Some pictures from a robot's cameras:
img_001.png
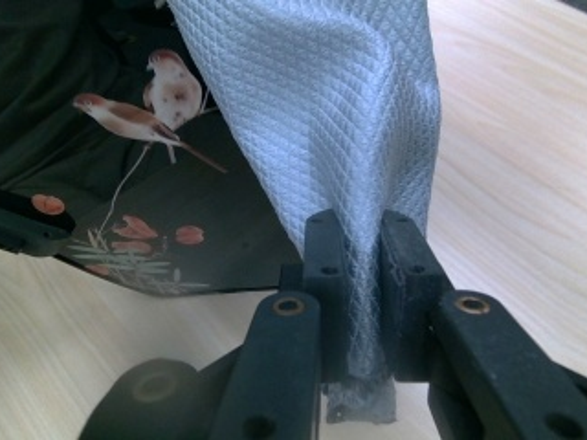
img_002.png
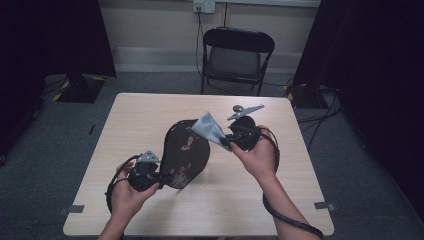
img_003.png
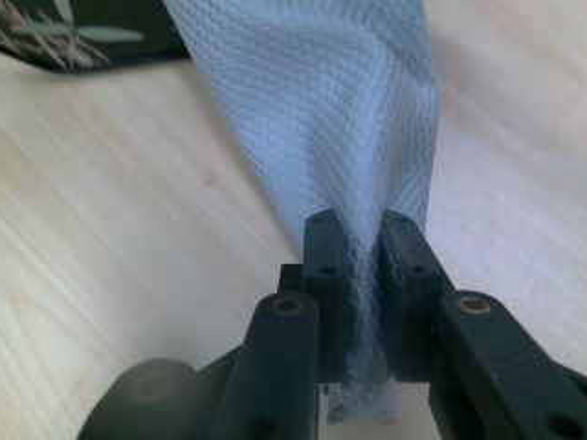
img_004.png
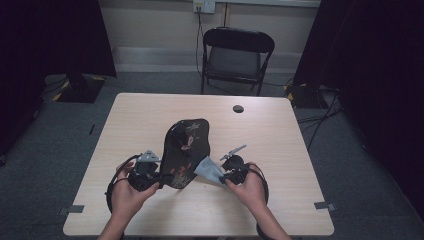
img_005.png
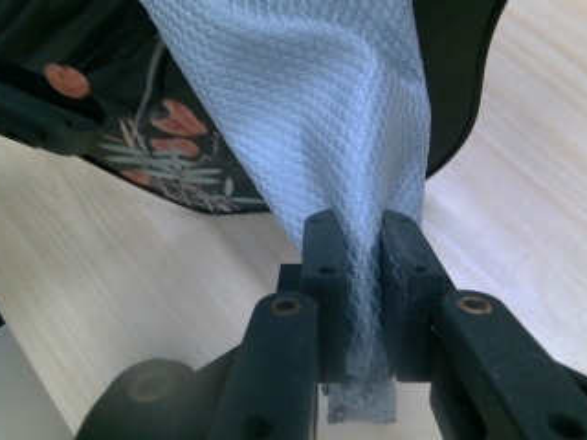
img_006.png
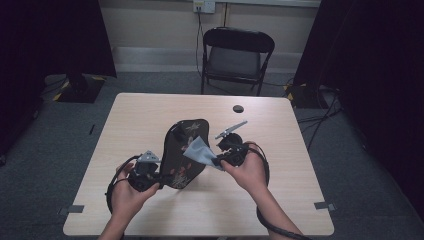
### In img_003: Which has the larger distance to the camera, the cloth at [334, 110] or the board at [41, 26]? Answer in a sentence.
Looking at the cloth at [334, 110] and the board at [41, 26], the one further back is the board.

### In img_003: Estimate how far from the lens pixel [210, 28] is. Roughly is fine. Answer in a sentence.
The estimated depth of pixel [210, 28] from the camera is 10 centimeters.

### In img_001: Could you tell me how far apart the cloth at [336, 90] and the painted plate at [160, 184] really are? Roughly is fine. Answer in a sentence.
The distance from the cloth at [336, 90] to the painted plate at [160, 184] is 12 centimeters.

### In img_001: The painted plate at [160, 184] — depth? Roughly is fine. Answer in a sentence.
The depth of the painted plate at [160, 184] is 19 centimeters.

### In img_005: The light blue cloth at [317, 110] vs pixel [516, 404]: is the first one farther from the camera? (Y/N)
Y

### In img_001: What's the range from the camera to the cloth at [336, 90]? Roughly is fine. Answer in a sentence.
The depth of the cloth at [336, 90] is 10 centimeters.

